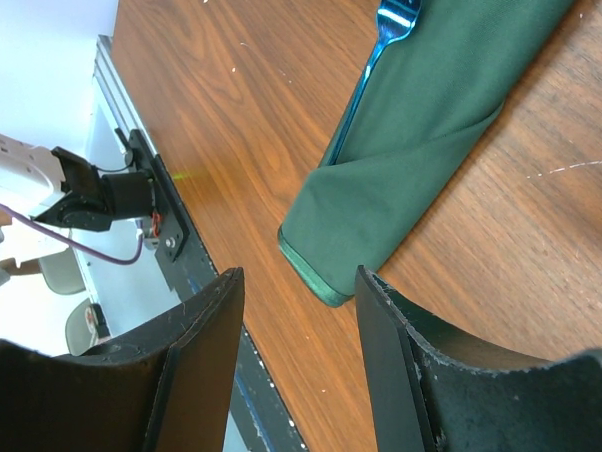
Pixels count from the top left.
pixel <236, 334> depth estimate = 13.0 cm
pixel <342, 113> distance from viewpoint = 28.8 cm
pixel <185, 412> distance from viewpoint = 7.6 cm
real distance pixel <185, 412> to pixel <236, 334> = 5.5 cm
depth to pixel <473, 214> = 22.6 cm
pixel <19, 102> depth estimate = 64.8 cm
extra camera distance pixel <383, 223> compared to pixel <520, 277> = 3.9 cm
